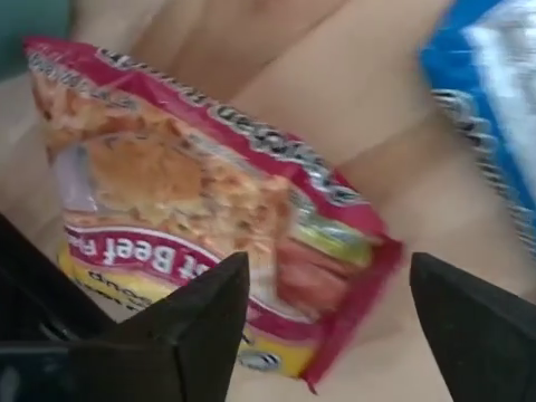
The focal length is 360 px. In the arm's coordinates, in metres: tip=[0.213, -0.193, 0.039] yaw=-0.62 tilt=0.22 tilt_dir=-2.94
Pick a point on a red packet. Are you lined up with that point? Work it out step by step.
Red packet: pixel (194, 212)
Where the gripper would land: (332, 256)
Offset right in the picture: about -0.045 m
Offset up in the picture: about 0.011 m
Picture right, in the arm's axes = (cos(yaw), sin(yaw)) = (cos(-0.62), sin(-0.62)) = (0.814, -0.581)
Picture up, in the arm's axes = (-sin(yaw), cos(yaw)) = (0.581, 0.814)
Move = offset right * picture right + offset up * picture up = -0.045 * (0.814, -0.581) + 0.011 * (0.581, 0.814) = (-0.030, 0.035) m
Target = tip + move = (0.213, -0.193) + (-0.030, 0.035) = (0.183, -0.158) m
Distance to move = sqrt((-0.030)^2 + 0.035^2) = 0.046 m
Lined up (within 0.02 m)? 0.046 >= 0.02, so no
